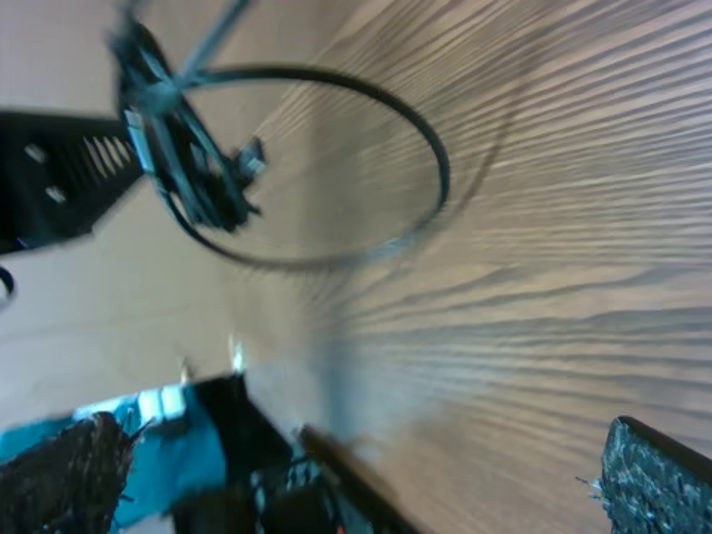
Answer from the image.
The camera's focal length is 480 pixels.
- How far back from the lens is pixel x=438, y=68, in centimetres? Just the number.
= 23.4
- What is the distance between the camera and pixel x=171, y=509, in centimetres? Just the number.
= 41.8
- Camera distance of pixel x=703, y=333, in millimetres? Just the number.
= 143
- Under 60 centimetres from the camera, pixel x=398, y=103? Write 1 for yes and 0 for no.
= 1
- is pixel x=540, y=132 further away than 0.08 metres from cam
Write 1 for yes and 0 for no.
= 1
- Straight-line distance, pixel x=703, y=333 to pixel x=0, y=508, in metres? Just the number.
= 0.173
